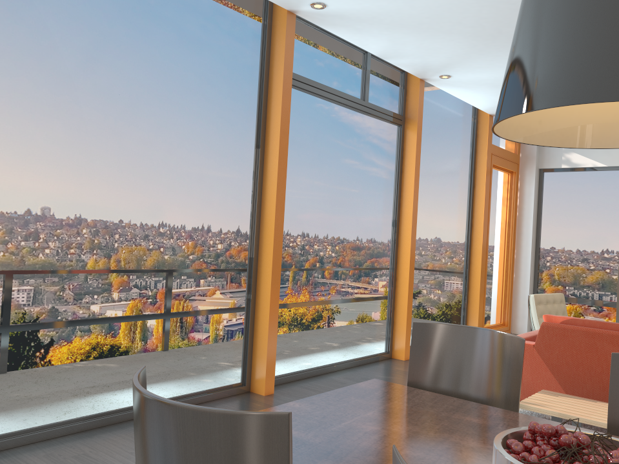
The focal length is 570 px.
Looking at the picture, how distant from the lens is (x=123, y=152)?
3.79 metres

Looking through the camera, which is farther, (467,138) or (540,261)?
(540,261)

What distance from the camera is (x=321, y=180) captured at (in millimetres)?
5403

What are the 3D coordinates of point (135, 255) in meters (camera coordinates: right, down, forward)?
(-1.18, 0.16, 3.90)

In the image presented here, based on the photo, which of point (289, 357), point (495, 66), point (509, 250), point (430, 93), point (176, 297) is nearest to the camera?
point (176, 297)

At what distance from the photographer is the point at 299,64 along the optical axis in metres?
5.11

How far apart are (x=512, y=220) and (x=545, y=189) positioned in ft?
2.40

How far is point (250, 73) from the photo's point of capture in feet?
15.3

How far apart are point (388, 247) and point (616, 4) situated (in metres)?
5.25

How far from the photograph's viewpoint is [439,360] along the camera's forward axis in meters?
2.41

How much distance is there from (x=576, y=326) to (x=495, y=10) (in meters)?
2.46

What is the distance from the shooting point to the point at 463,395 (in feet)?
7.70

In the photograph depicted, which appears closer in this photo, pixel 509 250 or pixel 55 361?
pixel 55 361

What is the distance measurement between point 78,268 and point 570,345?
3.28m

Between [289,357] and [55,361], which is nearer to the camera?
[55,361]

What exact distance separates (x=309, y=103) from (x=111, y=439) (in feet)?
10.6

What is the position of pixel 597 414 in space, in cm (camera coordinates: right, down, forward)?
(169, 107, 335)

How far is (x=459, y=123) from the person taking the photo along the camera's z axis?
7603 millimetres

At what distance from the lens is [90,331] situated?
144 inches

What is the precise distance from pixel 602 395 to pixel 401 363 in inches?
101

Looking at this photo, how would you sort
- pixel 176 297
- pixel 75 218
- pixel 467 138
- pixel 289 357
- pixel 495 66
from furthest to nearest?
1. pixel 467 138
2. pixel 495 66
3. pixel 289 357
4. pixel 176 297
5. pixel 75 218

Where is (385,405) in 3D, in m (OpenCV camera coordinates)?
(0.27, 0.62, 2.06)

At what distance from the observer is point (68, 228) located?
11.6 ft
